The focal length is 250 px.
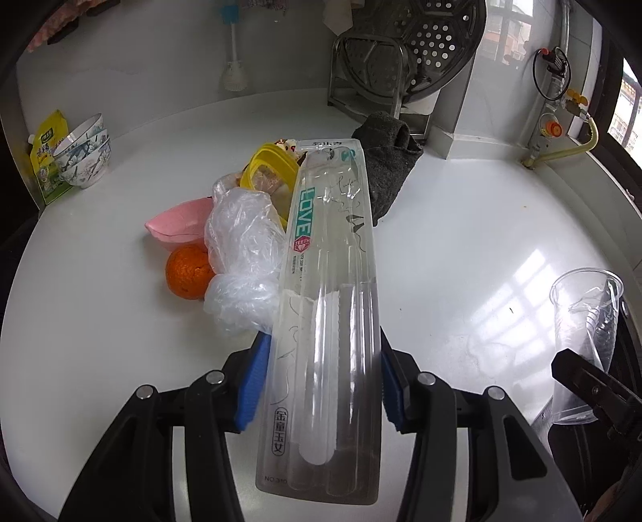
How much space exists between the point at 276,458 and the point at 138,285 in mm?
177

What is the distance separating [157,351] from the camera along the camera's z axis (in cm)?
13.8

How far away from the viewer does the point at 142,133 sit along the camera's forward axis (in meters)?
0.321

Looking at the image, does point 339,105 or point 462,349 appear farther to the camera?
point 339,105

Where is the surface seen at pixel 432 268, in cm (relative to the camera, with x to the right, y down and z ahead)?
(9.4, 0.0, 19.2)

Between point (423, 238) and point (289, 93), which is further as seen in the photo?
point (289, 93)

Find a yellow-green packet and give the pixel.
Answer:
[46,161]

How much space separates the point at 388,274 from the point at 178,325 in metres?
0.163

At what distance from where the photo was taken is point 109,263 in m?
0.178

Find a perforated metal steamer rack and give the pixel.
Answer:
(405, 52)

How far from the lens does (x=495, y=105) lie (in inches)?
10.44

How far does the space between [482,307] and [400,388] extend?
0.478 feet

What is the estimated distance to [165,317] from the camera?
154 millimetres

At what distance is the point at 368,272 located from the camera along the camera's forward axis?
4.71 inches

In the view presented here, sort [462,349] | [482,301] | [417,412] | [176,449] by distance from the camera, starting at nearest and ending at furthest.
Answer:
[417,412] < [176,449] < [462,349] < [482,301]

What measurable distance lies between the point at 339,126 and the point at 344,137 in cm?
4.6

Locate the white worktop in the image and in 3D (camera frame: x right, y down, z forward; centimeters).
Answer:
(462,249), at (13.6, -1.9, 20.8)

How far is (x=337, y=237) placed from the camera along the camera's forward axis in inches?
5.21

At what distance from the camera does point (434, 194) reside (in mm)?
258

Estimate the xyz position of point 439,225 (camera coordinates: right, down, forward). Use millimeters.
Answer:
(120, -44, 225)
